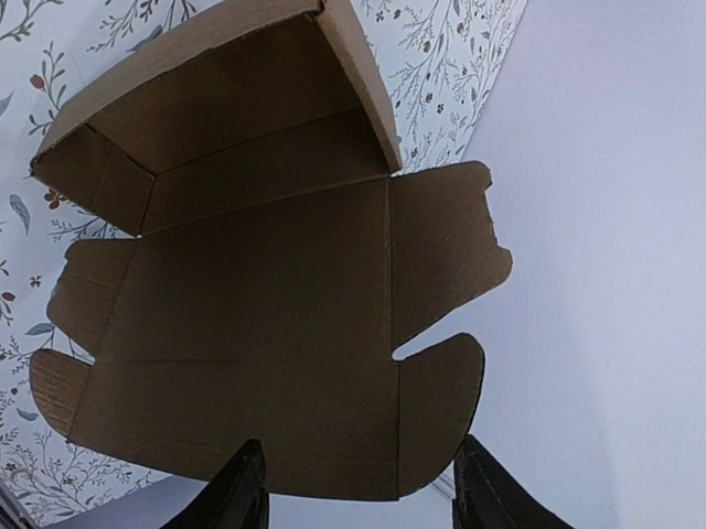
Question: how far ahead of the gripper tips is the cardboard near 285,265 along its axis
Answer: 9.3 centimetres

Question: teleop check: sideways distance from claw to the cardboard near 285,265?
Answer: 3.3 centimetres to the left

